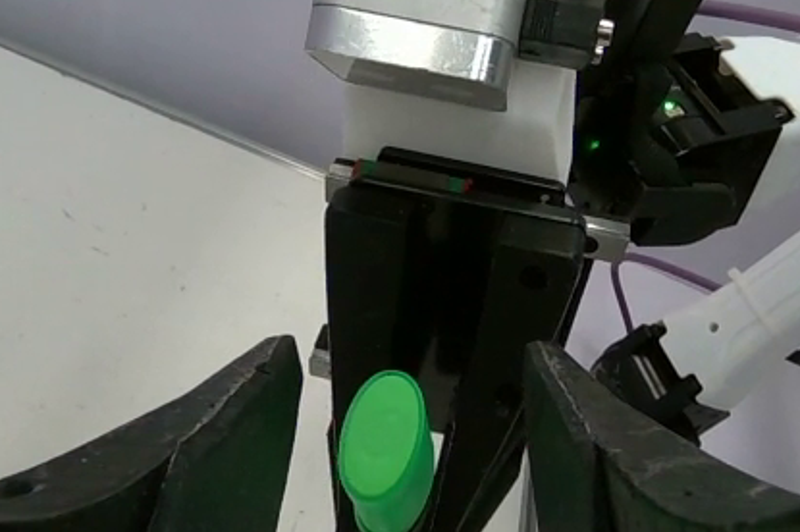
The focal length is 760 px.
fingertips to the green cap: 1.7cm
